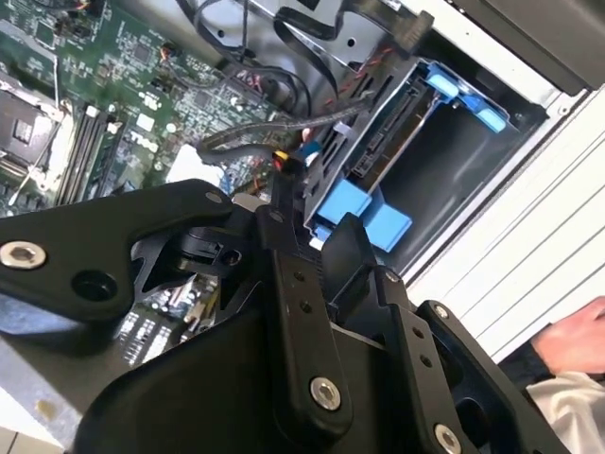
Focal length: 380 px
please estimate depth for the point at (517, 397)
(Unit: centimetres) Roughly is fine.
Around 10 centimeters.
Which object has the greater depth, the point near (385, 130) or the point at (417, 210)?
The point at (417, 210).
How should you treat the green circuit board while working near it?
Gently, without pressing or scraping it.
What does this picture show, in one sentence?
A black gripper is reaching into an open computer case, with a green circuit board on the left and a drive bay with blue plastic parts near the top right.
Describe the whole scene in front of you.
Your black gripper, held together with silver screws, fills the lower part of the view over an opened computer. Inside the case are a green circuit board, bundles of dark cables and a metal bay with bright blue plastic pieces. At the lower right, part of a person's hand is visible beside a white ridged surface.
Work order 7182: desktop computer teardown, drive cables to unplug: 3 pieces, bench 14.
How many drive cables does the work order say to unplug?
The work order says to unplug 3 drive cables.
